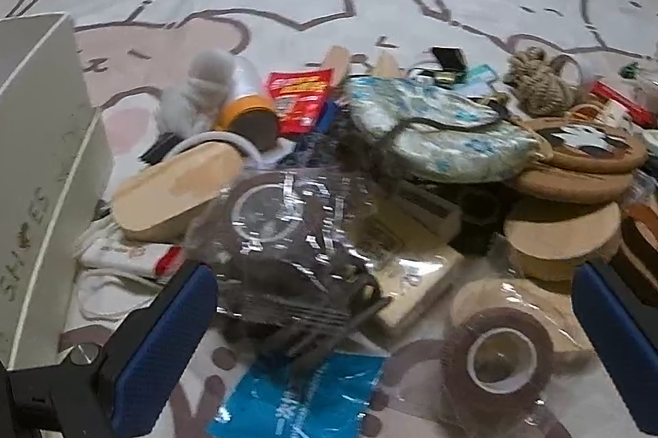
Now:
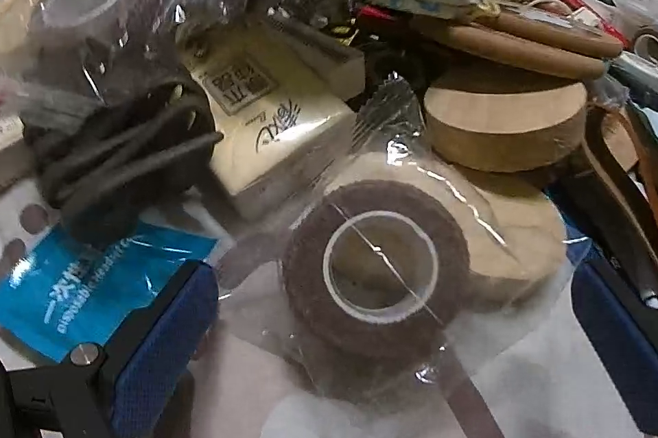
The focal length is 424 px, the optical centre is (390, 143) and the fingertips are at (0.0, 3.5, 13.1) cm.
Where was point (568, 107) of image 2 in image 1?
[608, 228]
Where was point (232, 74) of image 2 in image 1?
[368, 237]
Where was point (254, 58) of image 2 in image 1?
[381, 223]
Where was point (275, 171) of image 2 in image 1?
[416, 306]
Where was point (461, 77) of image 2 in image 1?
[527, 207]
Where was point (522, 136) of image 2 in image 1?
[577, 258]
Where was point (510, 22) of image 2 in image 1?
[561, 160]
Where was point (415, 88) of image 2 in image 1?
[495, 221]
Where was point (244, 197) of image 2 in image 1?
[397, 326]
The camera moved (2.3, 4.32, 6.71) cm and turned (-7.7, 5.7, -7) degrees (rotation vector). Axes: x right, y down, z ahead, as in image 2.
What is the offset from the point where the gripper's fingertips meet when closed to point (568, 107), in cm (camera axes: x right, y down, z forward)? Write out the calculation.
In image 1: (608, 228)
Lens distortion: too large to triangulate
Estimated depth ≈ 14.9 cm
Right of the camera ≈ 6.7 cm
Down from the camera ≈ -1.3 cm
From the fingertips = (right, down, depth) − fingertips = (6.7, -1.3, 14.9) − (0.0, 3.5, 13.1) = (6.7, -4.8, 1.8) cm
Is that point where the fingertips would close? no
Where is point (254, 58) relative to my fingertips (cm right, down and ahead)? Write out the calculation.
In image 1: (381, 223)
Lens distortion: small
Without the rotation = (381, 223) rotated by (7.7, -5.7, 7) degrees = (333, 161)
Shift in y = 161 − 58 = 103 px
Pixels from centre = 161 − 143 = 18 px
Depth = (focal length × move down − pixels from centre × move ahead) / shift = (424 × 4.32 − 18 × 6.71) / 103 = (1831.68 − 120.78) / 103 = 1710.9 / 103 = 16.6 cm
Right of the camera ≈ -5.6 cm
Down from the camera ≈ -3.5 cm
From the fingertips = (right, down, depth) − fingertips = (-5.6, -3.5, 16.6) − (0.0, 3.5, 13.1) = (-5.6, -7.0, 3.5) cm
Is that point where the fingertips would close? no
